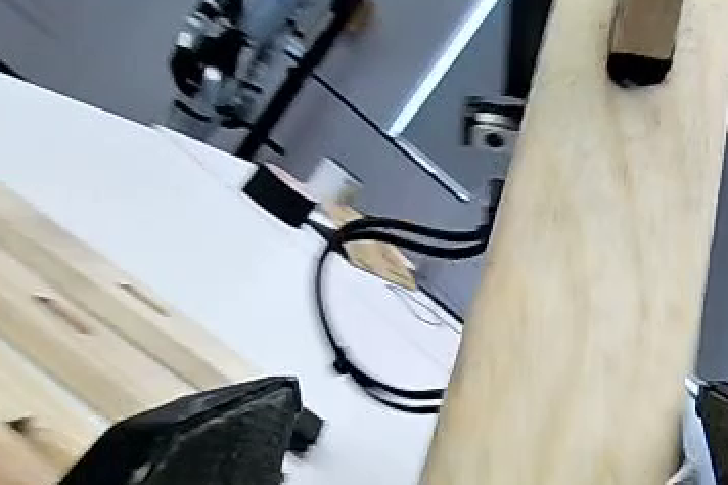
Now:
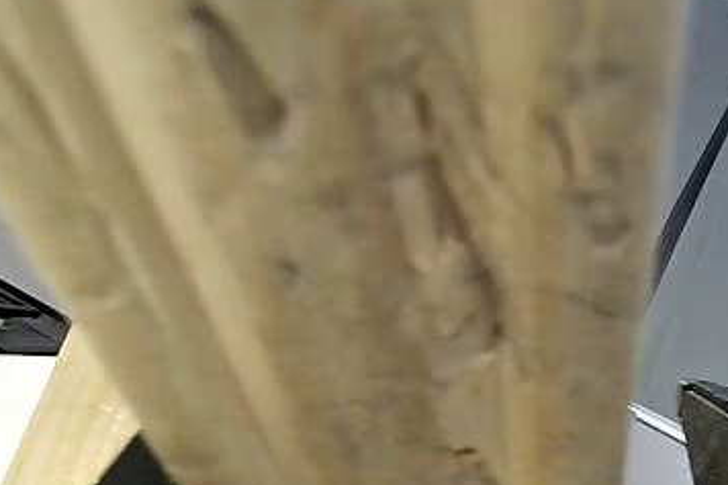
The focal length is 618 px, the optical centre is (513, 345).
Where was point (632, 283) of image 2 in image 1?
moved
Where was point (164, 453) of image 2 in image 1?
moved
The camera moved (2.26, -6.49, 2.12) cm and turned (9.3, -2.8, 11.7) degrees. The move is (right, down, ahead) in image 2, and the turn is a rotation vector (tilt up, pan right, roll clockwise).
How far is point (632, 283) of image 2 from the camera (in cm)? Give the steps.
Match in image 1: it moved, so can't triangulate
Depth by eye ~ 5.2 cm
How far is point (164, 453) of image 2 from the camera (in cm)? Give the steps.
Match in image 1: it moved, so can't triangulate
Depth by eye ~ 5.8 cm
